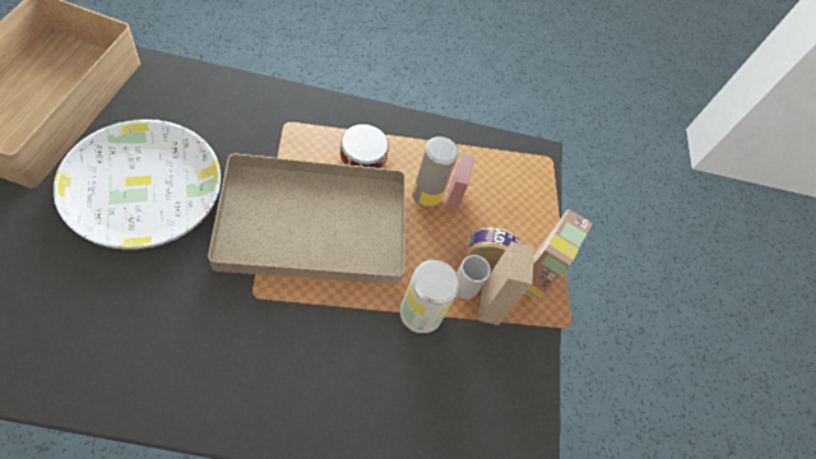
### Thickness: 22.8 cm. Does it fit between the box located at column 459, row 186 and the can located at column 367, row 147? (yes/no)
no

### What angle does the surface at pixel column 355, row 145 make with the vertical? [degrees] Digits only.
90

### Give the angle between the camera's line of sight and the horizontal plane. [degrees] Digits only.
58

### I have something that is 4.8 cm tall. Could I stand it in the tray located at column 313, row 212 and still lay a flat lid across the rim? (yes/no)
no

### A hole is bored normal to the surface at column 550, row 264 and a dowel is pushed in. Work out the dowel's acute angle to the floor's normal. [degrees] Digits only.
90

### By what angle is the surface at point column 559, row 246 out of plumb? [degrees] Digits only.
90

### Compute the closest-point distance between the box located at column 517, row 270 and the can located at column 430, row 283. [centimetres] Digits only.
5.8

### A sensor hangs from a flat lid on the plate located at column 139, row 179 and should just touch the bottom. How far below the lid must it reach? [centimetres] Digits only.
3.0

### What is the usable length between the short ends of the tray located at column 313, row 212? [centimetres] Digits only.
29.0

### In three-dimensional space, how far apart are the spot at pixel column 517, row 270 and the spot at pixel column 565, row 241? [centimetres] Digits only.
11.3

